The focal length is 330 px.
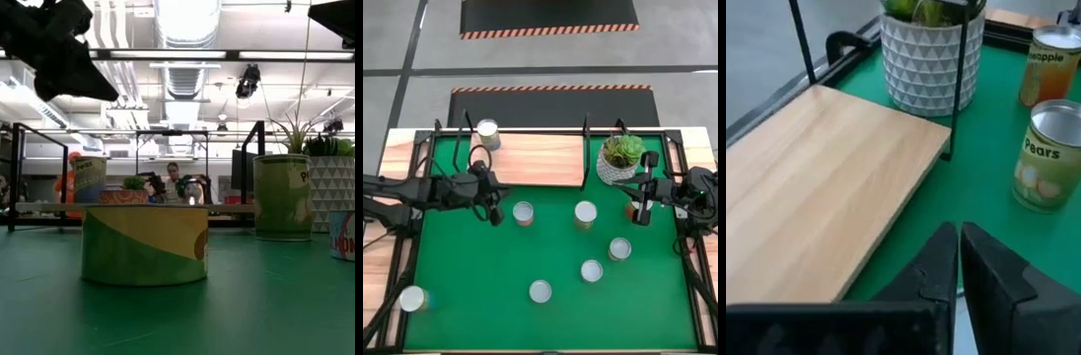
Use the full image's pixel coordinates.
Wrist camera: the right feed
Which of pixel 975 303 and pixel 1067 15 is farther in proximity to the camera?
pixel 1067 15

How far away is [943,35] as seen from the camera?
0.364 m

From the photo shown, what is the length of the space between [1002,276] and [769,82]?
2305 mm

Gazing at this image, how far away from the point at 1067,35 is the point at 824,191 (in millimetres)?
359

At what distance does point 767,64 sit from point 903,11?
7.126 ft

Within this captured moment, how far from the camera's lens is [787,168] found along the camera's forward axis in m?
0.330

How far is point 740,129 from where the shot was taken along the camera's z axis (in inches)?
71.50

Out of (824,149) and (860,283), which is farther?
(824,149)

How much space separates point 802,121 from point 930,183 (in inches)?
6.33

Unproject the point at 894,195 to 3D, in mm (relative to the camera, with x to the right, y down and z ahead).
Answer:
(-8, 17, 304)

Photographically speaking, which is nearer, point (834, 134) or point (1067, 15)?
point (834, 134)

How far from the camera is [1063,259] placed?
30.1cm

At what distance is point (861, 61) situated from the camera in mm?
553

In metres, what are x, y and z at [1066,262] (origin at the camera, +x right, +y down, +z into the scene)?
(0.156, 0.081, 0.299)

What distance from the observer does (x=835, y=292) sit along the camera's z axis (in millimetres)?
246

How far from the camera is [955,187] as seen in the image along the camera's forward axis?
367mm

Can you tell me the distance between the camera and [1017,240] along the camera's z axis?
318mm
